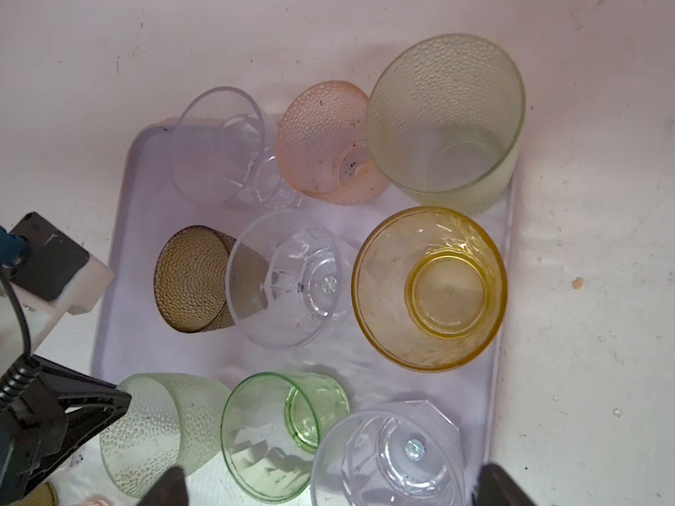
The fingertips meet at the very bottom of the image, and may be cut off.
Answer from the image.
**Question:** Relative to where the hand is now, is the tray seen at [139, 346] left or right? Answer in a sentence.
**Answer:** Horizontally, the tray seen at [139, 346] is offset from the gripper to the left.

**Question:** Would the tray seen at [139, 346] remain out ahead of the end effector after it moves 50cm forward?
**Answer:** no

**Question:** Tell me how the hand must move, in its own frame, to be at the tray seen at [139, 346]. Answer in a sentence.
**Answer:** The TCP reaches the tray seen at [139, 346] after a tool-frame translation of 18.0cm to the left, 18.9cm down and 28.0cm forward.

